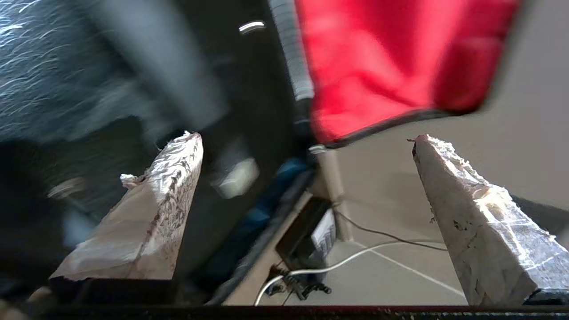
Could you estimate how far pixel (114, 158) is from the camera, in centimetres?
15.1
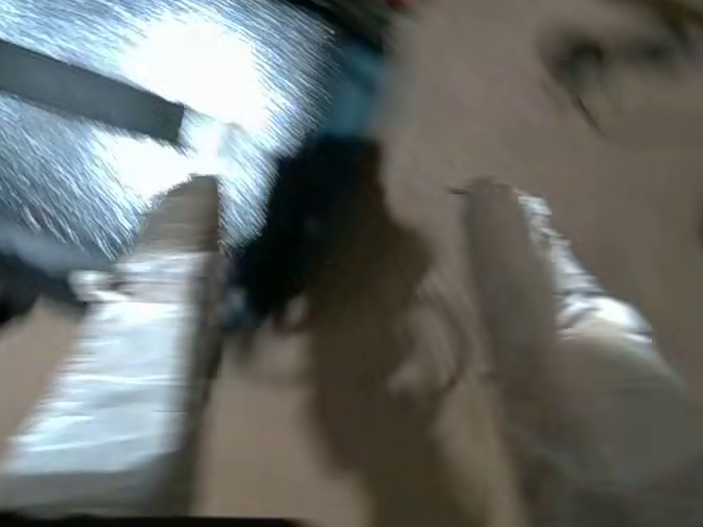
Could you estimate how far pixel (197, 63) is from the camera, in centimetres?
35.2
